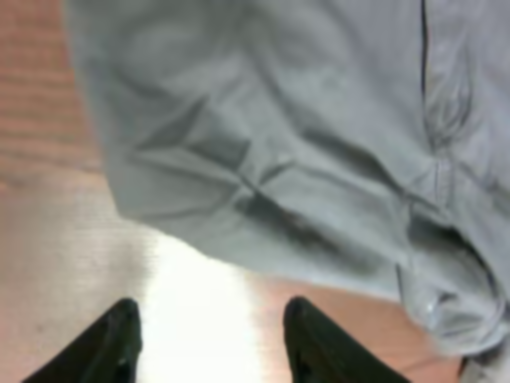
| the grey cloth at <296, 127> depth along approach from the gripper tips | 6.2 inches |
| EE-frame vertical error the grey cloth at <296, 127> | up 0.3 inches |
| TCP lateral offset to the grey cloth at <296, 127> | right 2.2 inches |
